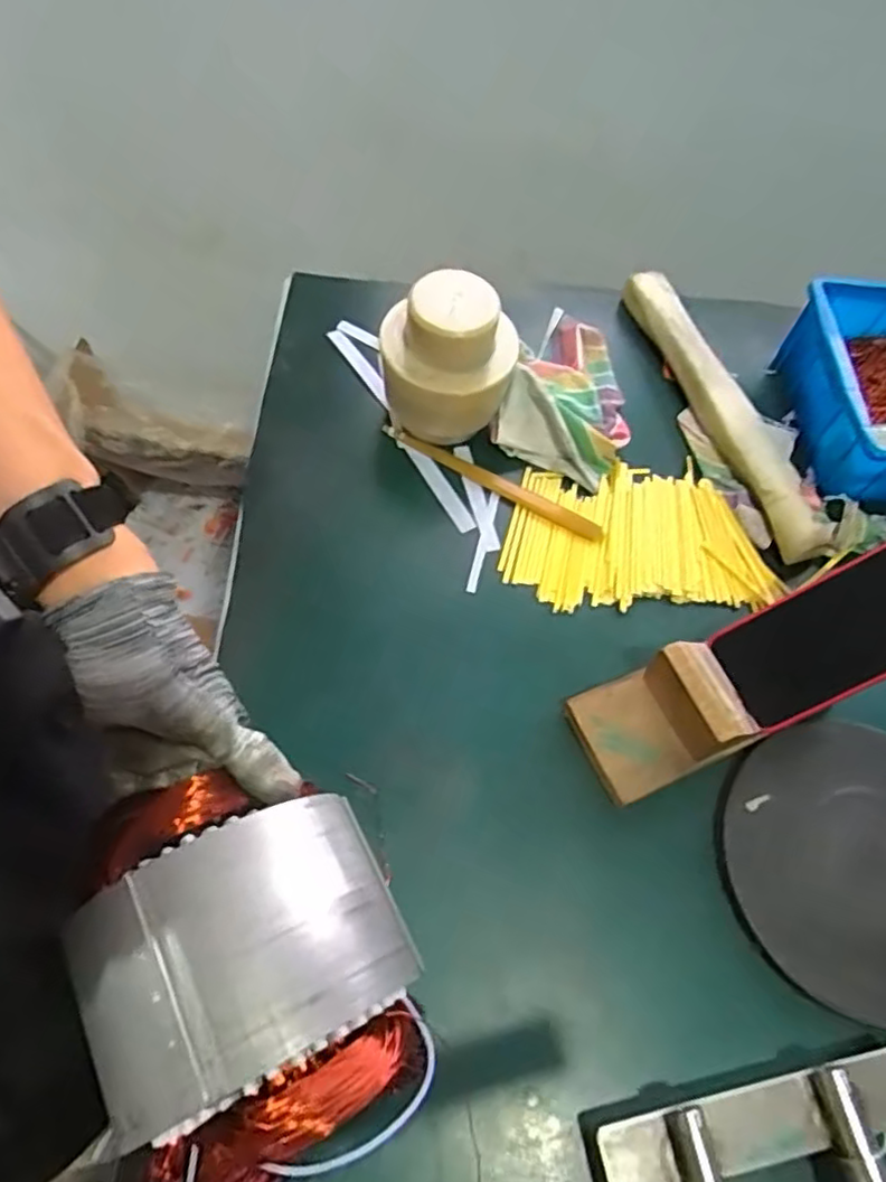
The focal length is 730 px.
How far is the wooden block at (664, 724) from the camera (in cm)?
51.0
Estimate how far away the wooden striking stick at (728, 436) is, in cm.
67.3
